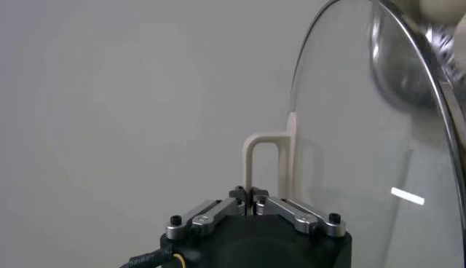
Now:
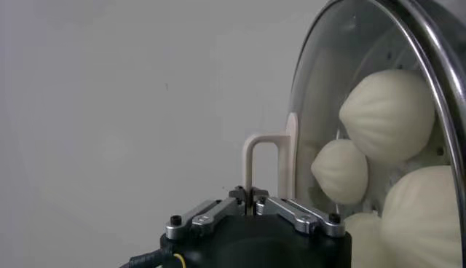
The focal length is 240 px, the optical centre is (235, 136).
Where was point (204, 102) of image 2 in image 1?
out of view
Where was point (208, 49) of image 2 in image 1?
out of view
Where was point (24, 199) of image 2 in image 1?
[76, 77]
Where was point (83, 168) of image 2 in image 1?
[134, 48]
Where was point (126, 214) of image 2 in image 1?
[174, 99]
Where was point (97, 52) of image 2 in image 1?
out of view
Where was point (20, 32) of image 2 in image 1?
out of view
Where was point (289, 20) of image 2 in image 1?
out of view
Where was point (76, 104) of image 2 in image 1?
out of view
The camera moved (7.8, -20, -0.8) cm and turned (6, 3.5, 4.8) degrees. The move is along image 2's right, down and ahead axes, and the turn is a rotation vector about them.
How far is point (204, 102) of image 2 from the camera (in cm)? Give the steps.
In image 1: out of view, so can't triangulate
Estimated depth ≈ 54.2 cm
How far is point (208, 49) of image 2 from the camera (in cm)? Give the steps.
In image 1: out of view, so can't triangulate
Estimated depth ≈ 53.1 cm
